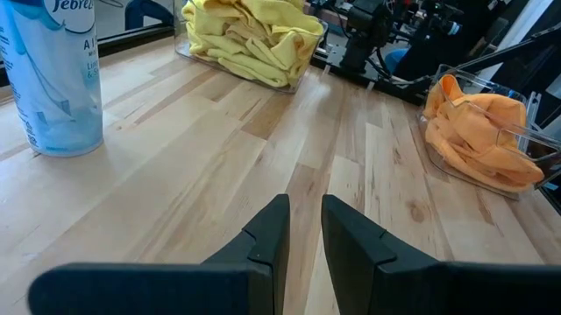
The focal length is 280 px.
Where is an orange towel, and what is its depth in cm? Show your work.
Pixel: (470, 136)
Endpoints: (470, 176), (501, 95)
Span in the image = sqrt((501 - 470)**2 + (176 - 95)**2) = 87 px
Physical span ~ 12.4 cm
Distance = focal length * physical span / span in the image = 280 * 12.4 / 87 = 39.9 cm
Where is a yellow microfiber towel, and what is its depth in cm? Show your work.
Pixel: (261, 30)
Endpoints: (191, 43), (316, 43)
Span in the image = 316 - 191 = 125 px
Physical span ~ 21.2 cm
Distance = focal length * physical span / span in the image = 280 * 21.2 / 125 = 47.5 cm
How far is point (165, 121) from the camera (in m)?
0.333
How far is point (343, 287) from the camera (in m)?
0.079
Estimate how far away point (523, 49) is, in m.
0.562
